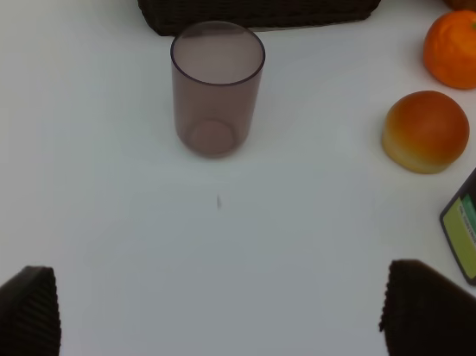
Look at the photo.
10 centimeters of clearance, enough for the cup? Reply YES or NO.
YES.

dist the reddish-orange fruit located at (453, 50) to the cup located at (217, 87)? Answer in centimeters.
24.7

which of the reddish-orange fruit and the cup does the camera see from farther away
reddish-orange fruit

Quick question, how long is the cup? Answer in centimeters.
10.6

